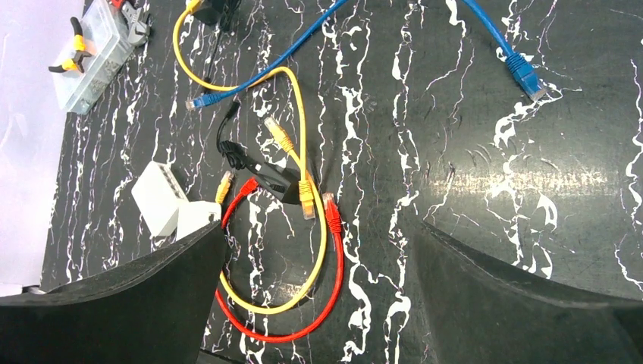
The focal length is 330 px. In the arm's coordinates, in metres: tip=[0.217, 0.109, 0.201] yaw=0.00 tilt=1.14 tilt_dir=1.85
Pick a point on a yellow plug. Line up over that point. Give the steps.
Yellow plug: pixel (226, 181)
Where the gripper would land: (416, 234)
Error right in the image ≈ -0.242 m
Error up in the image ≈ 0.076 m
Image right, in the arm's axes = (cos(yaw), sin(yaw)) = (cos(0.00), sin(0.00)) = (1.000, 0.000)
Image up, in the arm's axes = (-sin(yaw), cos(yaw)) = (0.000, 1.000)
Move = error right · image right + error up · image up = -0.242 · (1.000, 0.000) + 0.076 · (0.000, 1.000) = (-0.242, 0.076) m
Target = tip + move = (0.217, 0.109) + (-0.242, 0.076) = (-0.025, 0.185) m
Distance to move = √((-0.242)² + 0.076²) = 0.254 m
Lined up already (within 0.02 m)? 0.254 ≥ 0.02, so no
